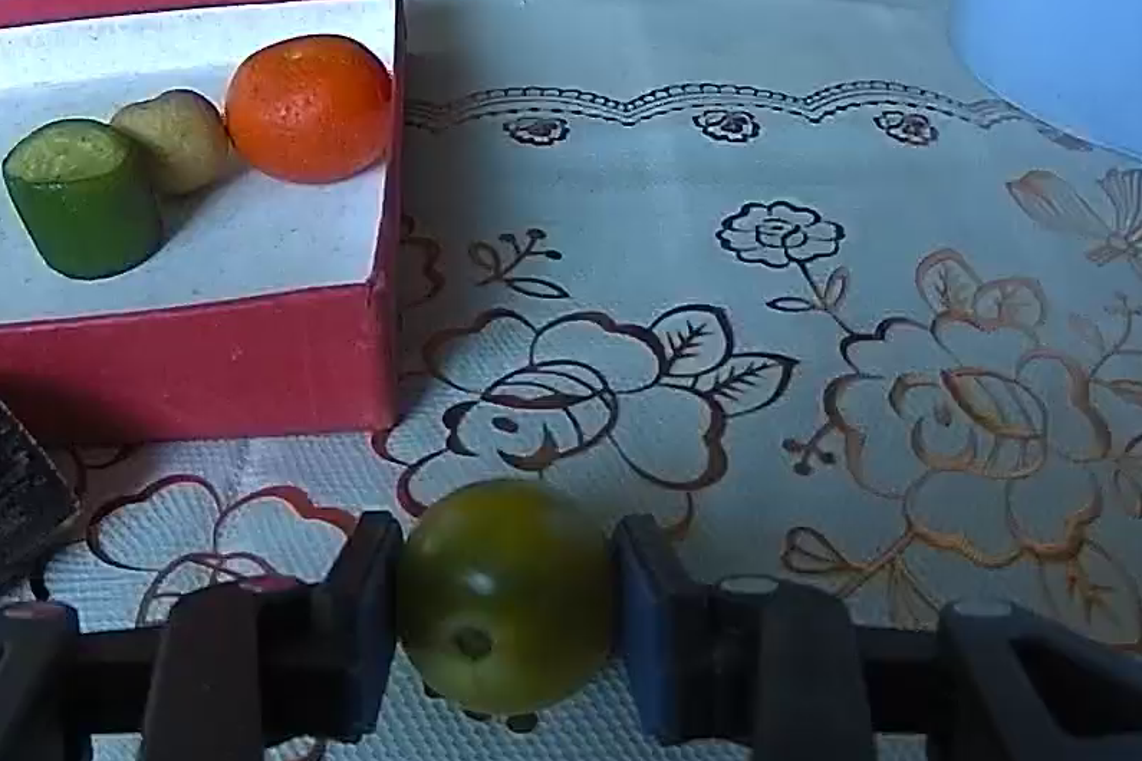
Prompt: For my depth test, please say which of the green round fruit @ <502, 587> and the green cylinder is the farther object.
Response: green cylinder

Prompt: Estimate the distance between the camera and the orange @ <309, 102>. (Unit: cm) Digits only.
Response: 25.8

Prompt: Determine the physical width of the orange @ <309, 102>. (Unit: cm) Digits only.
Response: 4.2

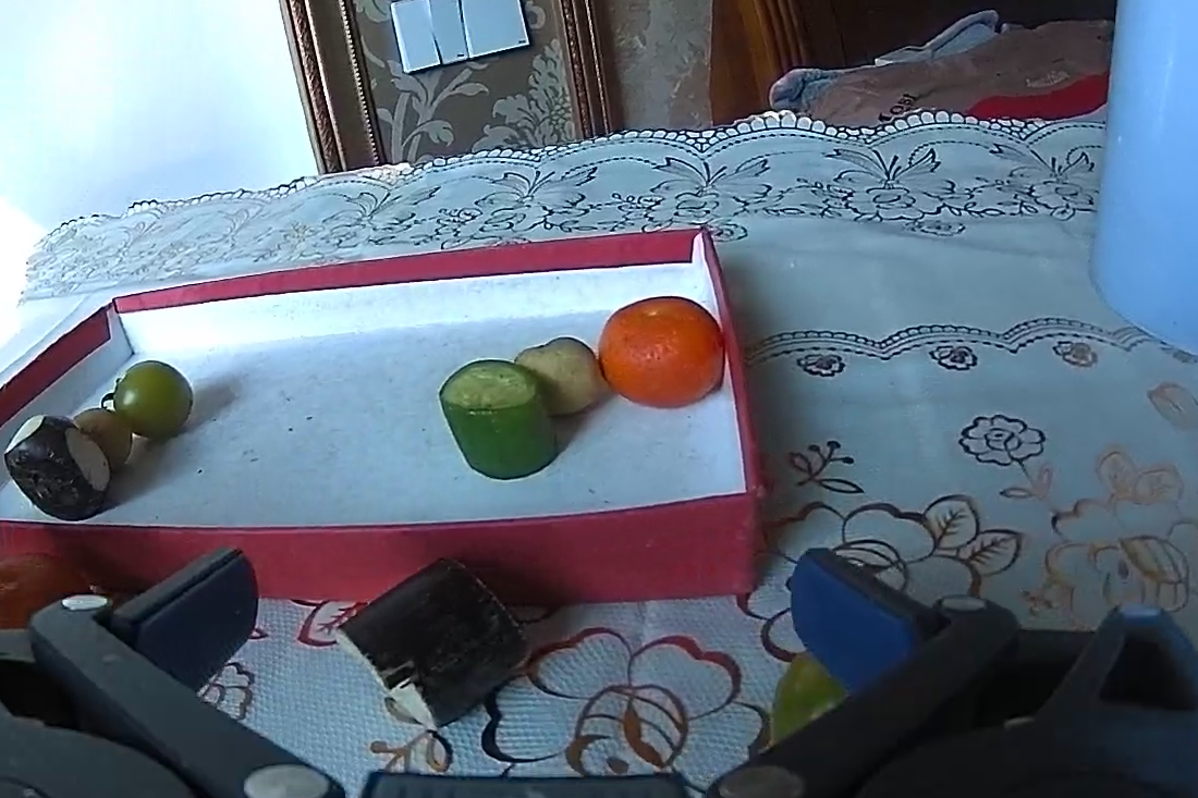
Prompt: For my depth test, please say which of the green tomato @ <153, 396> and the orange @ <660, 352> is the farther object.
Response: green tomato

